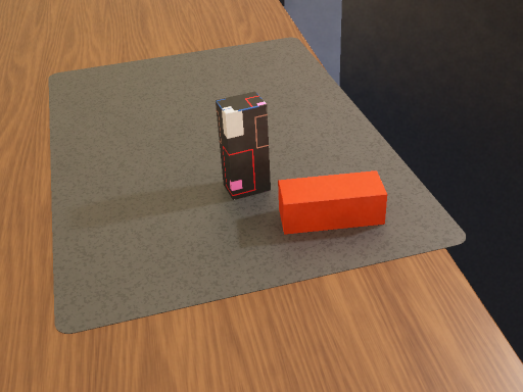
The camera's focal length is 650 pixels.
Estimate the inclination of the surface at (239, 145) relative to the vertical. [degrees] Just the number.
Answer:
0
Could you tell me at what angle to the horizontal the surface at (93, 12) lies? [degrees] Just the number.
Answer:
0
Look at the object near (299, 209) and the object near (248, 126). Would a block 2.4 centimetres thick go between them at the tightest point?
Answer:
Yes
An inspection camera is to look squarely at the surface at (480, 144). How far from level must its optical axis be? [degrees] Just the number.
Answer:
0
